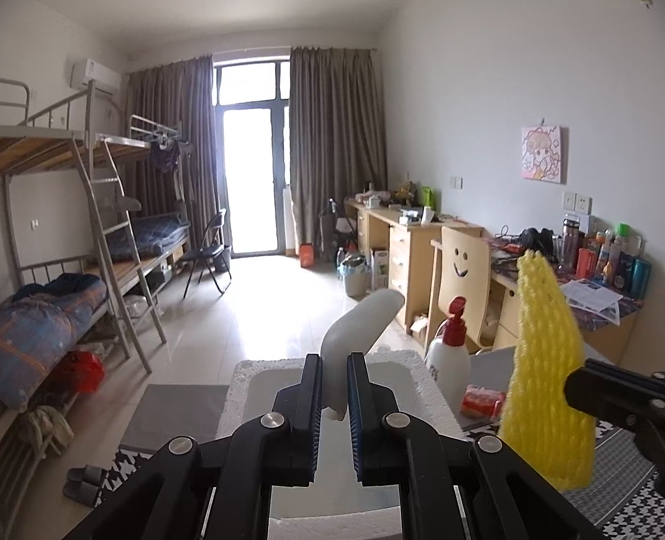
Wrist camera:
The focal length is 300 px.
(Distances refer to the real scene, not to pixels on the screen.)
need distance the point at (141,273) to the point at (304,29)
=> 3397 mm.
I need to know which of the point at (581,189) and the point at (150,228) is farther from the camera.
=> The point at (150,228).
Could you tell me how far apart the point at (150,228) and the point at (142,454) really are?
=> 3177 mm.
